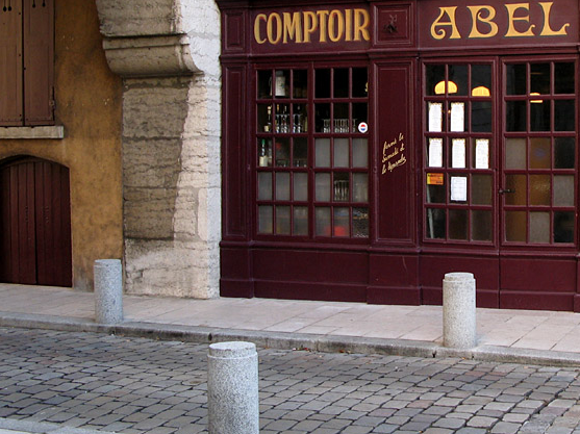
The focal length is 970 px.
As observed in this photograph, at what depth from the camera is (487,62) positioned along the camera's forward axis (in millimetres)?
11031

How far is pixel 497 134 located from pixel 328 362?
3596mm

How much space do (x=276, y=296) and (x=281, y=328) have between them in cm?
196

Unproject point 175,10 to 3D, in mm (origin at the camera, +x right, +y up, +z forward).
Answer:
(-1390, 2511, 11840)

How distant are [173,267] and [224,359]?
6621 mm

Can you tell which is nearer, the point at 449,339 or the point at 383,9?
the point at 449,339

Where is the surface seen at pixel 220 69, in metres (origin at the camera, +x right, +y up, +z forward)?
(-0.89, 1.90, 12.51)

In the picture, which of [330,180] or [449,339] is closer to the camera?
[449,339]

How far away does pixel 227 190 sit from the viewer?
1257 centimetres

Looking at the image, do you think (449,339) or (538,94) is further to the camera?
(538,94)

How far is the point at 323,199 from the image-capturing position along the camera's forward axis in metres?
12.1

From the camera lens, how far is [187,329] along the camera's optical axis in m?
10.5

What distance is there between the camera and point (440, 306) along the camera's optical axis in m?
11.4

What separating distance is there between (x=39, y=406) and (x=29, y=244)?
21.8 ft

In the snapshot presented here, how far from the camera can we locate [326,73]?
471 inches

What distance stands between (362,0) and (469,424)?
6.30 m

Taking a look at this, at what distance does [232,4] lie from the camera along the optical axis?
12.3 m

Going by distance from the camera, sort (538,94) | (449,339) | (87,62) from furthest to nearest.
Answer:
(87,62), (538,94), (449,339)

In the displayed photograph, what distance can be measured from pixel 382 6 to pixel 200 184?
10.5ft

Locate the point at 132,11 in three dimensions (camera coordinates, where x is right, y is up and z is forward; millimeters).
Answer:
(-1940, 2543, 12095)

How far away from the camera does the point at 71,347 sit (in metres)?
10.3

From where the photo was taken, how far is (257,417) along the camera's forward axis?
6.14m

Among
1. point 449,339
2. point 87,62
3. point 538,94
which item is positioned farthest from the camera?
point 87,62
